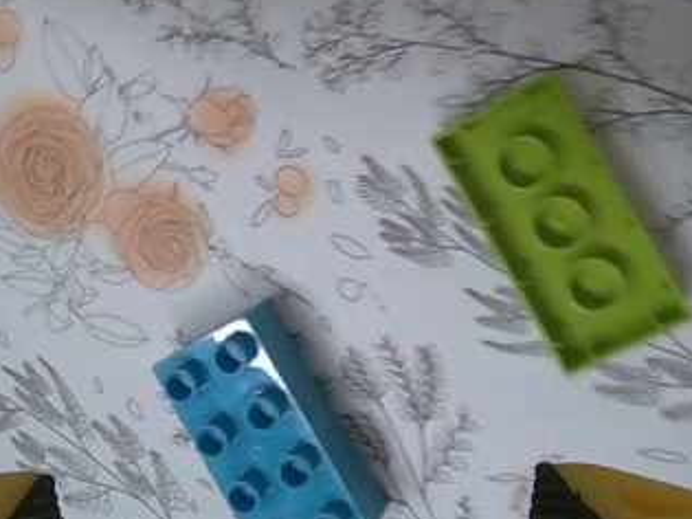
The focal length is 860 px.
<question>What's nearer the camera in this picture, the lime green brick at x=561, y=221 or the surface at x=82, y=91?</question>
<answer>lime green brick at x=561, y=221</answer>
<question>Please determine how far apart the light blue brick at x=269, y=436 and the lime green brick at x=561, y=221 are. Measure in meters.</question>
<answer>0.089</answer>
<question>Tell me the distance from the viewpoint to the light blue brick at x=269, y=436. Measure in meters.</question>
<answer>0.220</answer>
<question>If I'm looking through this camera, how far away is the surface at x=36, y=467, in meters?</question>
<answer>0.262</answer>
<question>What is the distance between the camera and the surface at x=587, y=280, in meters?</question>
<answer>0.203</answer>
